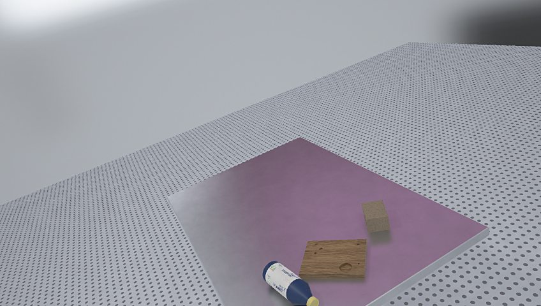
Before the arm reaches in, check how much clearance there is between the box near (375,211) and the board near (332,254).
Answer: about 47 mm
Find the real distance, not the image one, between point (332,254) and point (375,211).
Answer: about 198 mm
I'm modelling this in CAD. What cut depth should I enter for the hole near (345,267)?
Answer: about 9 mm
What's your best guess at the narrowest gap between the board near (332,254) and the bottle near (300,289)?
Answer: about 21 mm
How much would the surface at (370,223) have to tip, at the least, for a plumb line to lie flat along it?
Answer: about 1°
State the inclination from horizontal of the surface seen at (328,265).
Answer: about 0°
